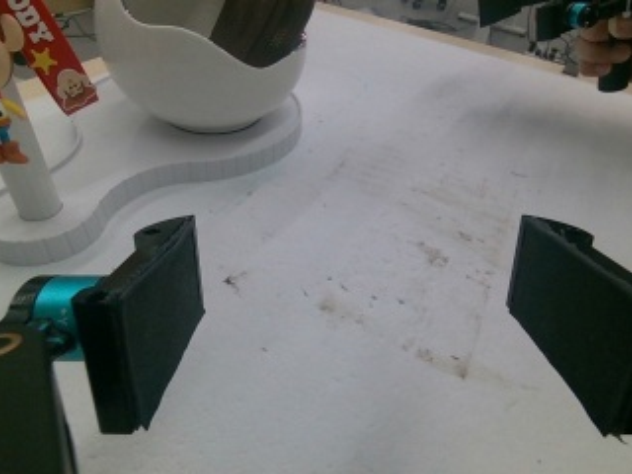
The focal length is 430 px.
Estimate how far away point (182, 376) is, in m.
0.173
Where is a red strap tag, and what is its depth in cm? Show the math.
Pixel: (48, 54)
Endpoints: (28, 60), (66, 38)
Apparent span = sqrt((66 - 28)^2 + (60 - 38)^2) = 44 px
True span: about 1.7 cm
Distance from the camera = focal length * true span / apparent span = 430 * 1.7 / 44 = 16.6 cm
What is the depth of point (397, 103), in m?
0.418
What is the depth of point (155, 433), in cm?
15.4
